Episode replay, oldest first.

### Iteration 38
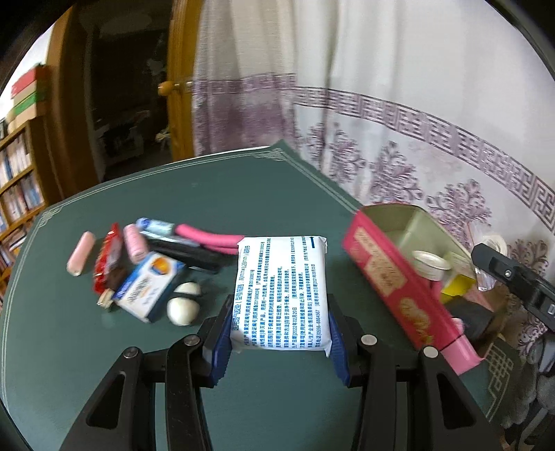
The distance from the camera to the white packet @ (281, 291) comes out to 10.7 centimeters.

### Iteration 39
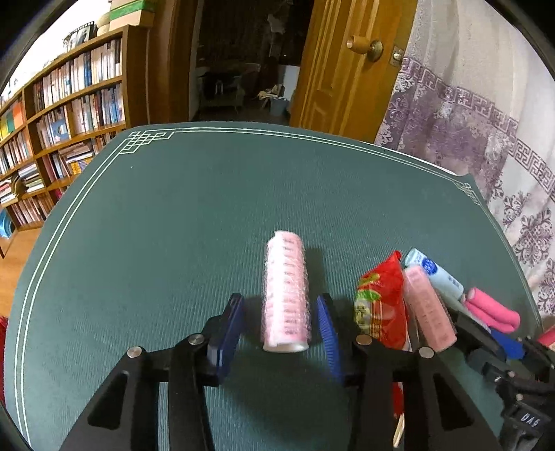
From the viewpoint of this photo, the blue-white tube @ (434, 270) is 15.0 centimeters away.
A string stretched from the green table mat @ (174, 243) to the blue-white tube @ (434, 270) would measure 21.5 centimeters.
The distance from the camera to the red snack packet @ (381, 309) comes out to 11.5 centimeters.
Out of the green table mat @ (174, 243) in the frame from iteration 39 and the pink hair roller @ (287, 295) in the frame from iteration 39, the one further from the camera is the green table mat.
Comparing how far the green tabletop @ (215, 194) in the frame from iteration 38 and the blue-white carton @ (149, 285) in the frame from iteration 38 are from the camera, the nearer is the blue-white carton.
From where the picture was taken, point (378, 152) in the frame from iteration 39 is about 32.1 centimeters away.
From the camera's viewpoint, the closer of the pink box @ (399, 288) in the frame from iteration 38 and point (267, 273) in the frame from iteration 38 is point (267, 273) in the frame from iteration 38.
